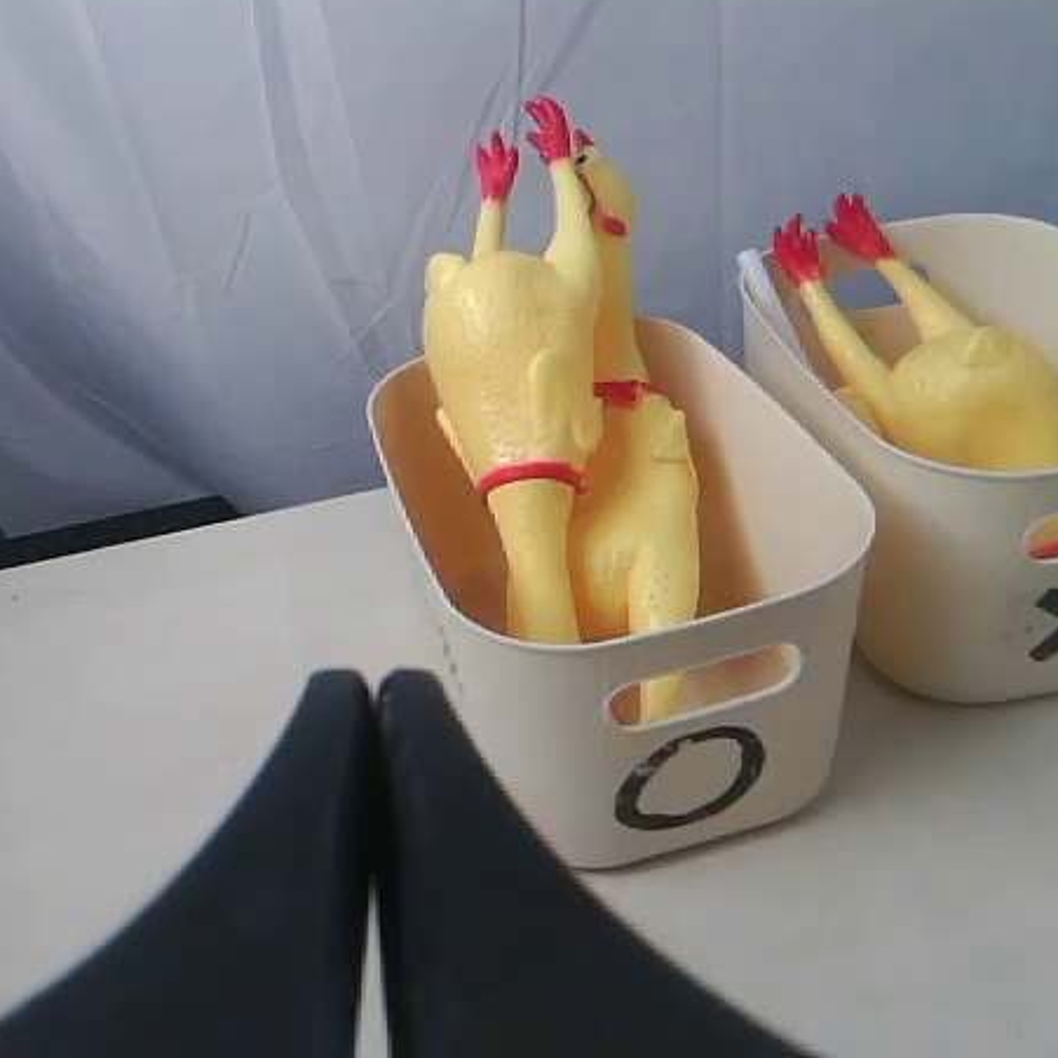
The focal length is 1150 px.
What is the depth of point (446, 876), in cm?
7.8
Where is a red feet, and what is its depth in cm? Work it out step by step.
Position in the image: (855, 231)
Edge pixels: (837, 200), (872, 261)
Apparent size = sqrt((872 - 837)**2 + (261 - 200)**2) = 70 px
Real size ~ 4.0 cm
Depth = focal length * real size / apparent size = 1150 * 4.0 / 70 = 65.7 cm
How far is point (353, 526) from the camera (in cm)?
74.6
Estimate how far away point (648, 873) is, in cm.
50.2
